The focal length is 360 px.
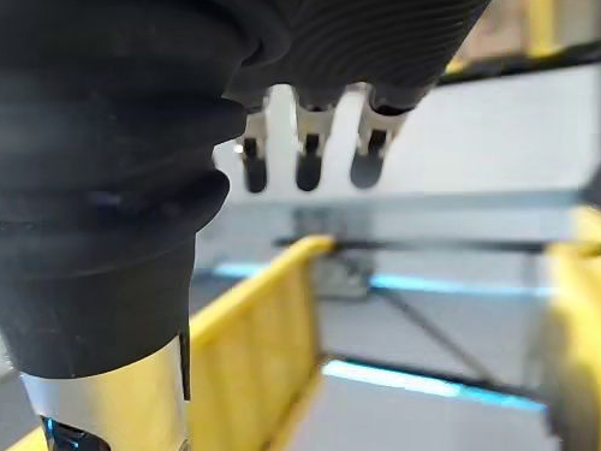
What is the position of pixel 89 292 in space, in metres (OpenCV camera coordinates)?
(-0.037, 0.012, 0.061)

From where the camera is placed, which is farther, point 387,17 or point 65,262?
point 387,17

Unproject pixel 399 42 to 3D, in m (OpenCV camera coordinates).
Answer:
(0.021, -0.039, 0.081)

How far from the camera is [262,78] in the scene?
0.097 meters

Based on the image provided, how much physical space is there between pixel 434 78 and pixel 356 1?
4.1 cm

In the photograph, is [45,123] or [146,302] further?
[146,302]

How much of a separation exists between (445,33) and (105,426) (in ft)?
0.365

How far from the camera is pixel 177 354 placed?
82 mm

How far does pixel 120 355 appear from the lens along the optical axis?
6.8 cm

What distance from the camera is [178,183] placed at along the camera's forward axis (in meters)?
0.061

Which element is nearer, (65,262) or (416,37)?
(65,262)

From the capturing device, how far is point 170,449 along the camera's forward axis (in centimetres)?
8.1

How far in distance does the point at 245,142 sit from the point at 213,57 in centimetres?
10.5

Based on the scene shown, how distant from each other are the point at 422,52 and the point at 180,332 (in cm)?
8.5

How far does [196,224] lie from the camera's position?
0.064m

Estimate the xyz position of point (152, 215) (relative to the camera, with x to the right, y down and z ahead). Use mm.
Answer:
(-24, -2, 57)

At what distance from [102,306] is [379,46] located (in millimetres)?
77

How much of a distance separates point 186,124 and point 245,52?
1.9cm

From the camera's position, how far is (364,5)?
70mm

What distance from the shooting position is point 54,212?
5.2 cm

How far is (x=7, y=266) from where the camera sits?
51 mm
